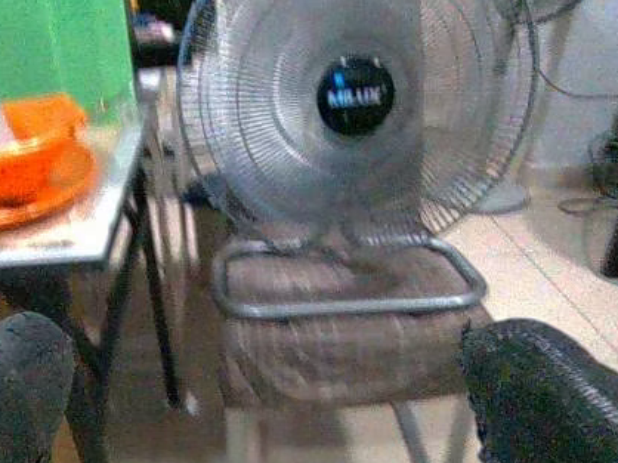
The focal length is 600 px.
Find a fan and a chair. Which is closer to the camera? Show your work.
Fan: at (361, 96), depth ≈ 69.2 cm
Chair: at (346, 327), depth ≈ 76.6 cm
Depths: 69.2 < 76.6
Closer to the camera: fan
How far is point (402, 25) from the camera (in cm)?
68.6
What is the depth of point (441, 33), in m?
0.682
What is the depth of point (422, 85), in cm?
69.5
